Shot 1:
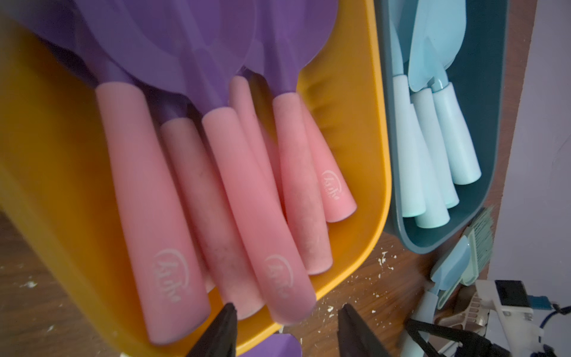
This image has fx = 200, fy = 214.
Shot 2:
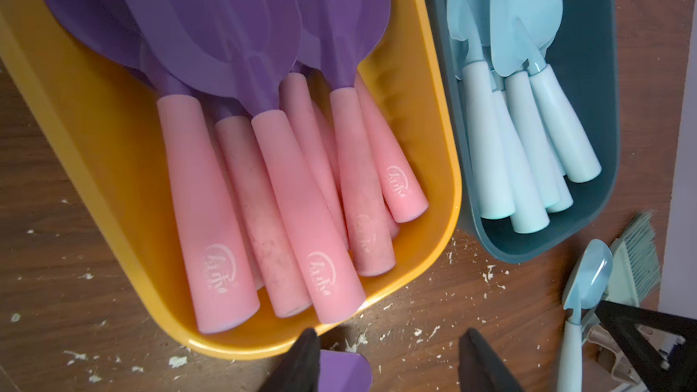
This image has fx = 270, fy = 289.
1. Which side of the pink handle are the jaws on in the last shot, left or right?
Right.
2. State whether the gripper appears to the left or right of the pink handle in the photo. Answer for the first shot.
Right.
